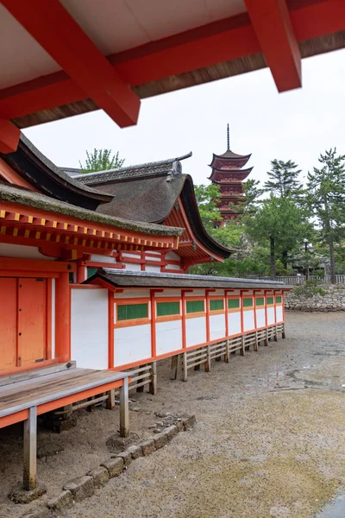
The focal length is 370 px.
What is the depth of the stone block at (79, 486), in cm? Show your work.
Endpoints: (64, 490), (92, 477)
True size ≈ 33.8 cm
Size in the image = √((92 − 64)² + (490 − 477)²) = 31 px
Distance = focal length × true size ÷ size in the image = 370 × 33.8 ÷ 31 = 403.4 cm
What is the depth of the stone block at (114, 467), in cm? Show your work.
Endpoints: (107, 471), (123, 461)
True size ≈ 22.9 cm
Size in the image = √((123 − 107)² + (471 − 461)²) = 19 px
Distance = focal length × true size ÷ size in the image = 370 × 22.9 ÷ 19 = 445.9 cm
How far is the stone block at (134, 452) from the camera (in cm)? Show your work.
Endpoints: (131, 445), (137, 458)
True size ≈ 18.5 cm
Size in the image = √((137 − 131)² + (458 − 445)²) = 14 px
Distance = focal length × true size ÷ size in the image = 370 × 18.5 ÷ 14 = 488.9 cm
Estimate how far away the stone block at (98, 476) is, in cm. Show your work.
Endpoints: (93, 481), (108, 471)
True size ≈ 20.5 cm
Size in the image = √((108 − 93)² + (481 − 471)²) = 18 px
Distance = focal length × true size ÷ size in the image = 370 × 20.5 ÷ 18 = 421.4 cm
